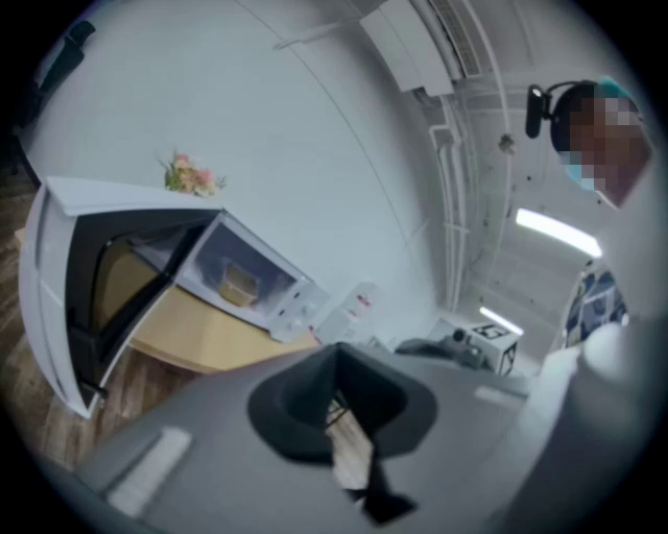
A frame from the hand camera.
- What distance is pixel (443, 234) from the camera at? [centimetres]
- It's roughly 273.0 centimetres from the lens.
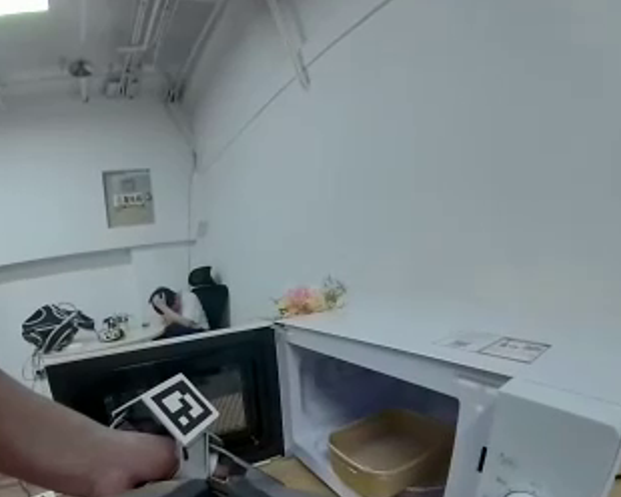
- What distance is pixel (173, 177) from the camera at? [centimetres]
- It's roughly 279.9 centimetres from the lens.
